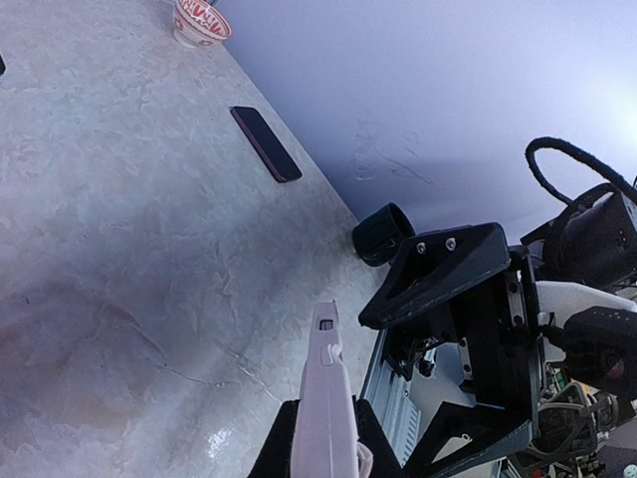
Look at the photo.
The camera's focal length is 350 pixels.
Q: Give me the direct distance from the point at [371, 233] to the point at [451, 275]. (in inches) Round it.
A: about 17 in
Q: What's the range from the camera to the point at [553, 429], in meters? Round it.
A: about 1.66 m
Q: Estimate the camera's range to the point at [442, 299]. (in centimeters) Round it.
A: about 15 cm
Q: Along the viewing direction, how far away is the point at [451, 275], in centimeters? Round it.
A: about 15 cm
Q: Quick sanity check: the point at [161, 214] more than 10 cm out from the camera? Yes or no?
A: yes
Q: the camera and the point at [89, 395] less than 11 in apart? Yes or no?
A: yes
